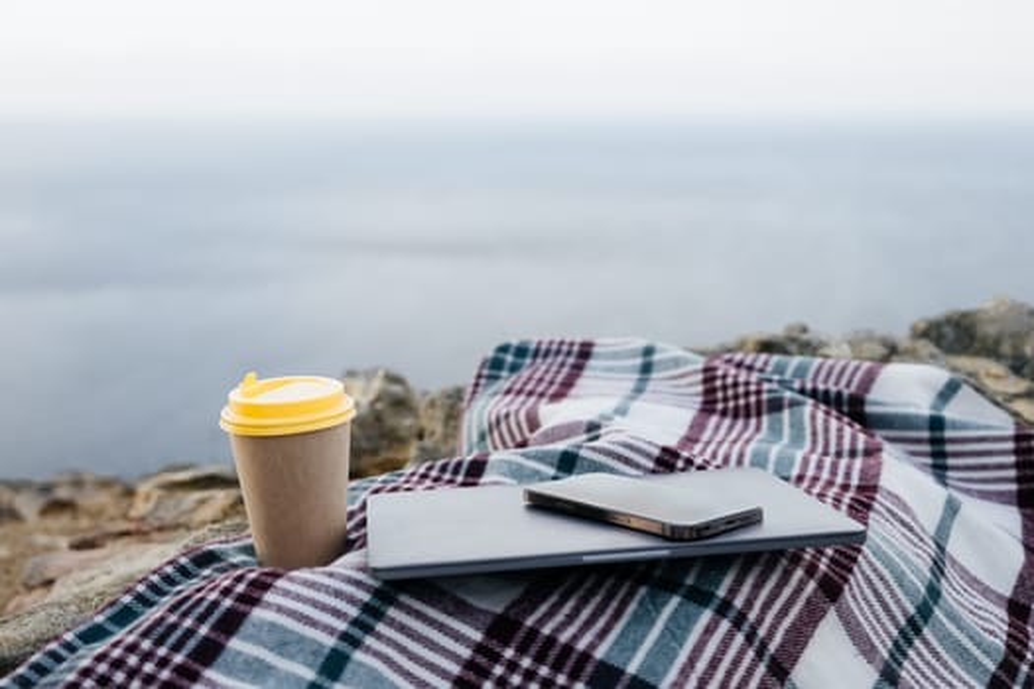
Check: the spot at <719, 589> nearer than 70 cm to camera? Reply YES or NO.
NO
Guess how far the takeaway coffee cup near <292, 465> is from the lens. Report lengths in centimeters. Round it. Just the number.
103
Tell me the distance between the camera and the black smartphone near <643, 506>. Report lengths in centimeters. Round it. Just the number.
98
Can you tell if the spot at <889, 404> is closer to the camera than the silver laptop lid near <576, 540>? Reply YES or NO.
NO
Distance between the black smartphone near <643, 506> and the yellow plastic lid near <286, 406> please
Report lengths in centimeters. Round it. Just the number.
23
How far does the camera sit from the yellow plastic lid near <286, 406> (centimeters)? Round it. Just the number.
101
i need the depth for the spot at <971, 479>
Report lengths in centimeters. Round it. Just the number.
144
